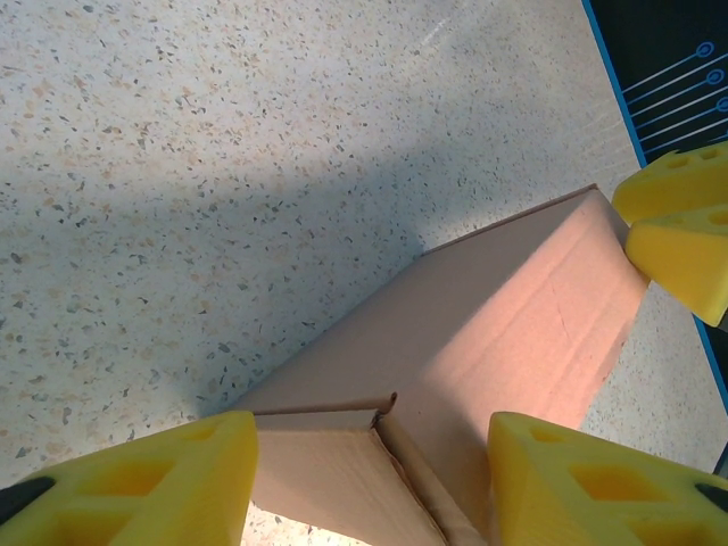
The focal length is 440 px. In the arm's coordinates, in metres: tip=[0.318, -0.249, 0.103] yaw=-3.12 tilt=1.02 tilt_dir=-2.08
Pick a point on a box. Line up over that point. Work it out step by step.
Box: pixel (512, 317)
Going straight down, the gripper lands at: (369, 435)
Error right in the picture ≈ 0.040 m
Error up in the picture ≈ 0.029 m
Picture right, in the arm's axes = (cos(yaw), sin(yaw)) = (cos(-3.12), sin(-3.12)) = (-1.000, -0.022)
Picture up, in the arm's axes = (-sin(yaw), cos(yaw)) = (0.022, -1.000)
Move = error right × picture right + error up × picture up = 0.040 × (-1.000, -0.022) + 0.029 × (0.022, -1.000) = (-0.039, -0.030) m
New position = tip + move = (0.318, -0.249) + (-0.039, -0.030) = (0.279, -0.279) m
Distance to move = √((-0.039)² + (-0.030)²) = 0.049 m
Lined up before the move (within 0.02 m)? 0.049 ≥ 0.02, so no
